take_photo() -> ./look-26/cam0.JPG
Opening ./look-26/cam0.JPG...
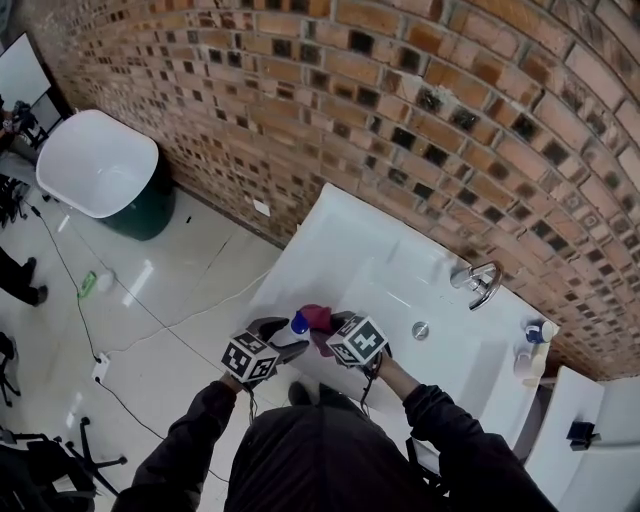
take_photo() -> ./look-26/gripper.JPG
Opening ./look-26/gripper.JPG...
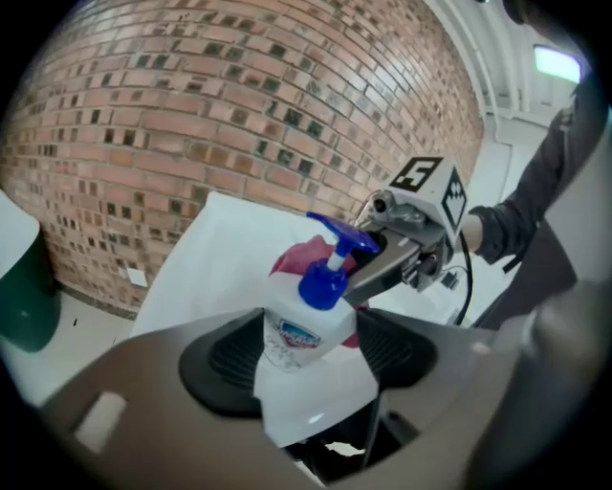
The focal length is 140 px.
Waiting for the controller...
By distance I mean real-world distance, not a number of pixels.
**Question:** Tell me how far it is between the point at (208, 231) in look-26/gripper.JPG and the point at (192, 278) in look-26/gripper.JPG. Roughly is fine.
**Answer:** 0.15 m.

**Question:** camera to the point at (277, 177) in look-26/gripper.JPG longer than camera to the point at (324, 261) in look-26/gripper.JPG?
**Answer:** Yes.

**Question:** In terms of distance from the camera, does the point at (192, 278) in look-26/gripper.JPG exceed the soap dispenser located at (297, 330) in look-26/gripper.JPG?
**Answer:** Yes.

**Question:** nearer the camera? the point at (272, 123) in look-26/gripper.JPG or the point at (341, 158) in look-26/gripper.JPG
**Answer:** The point at (272, 123) in look-26/gripper.JPG.

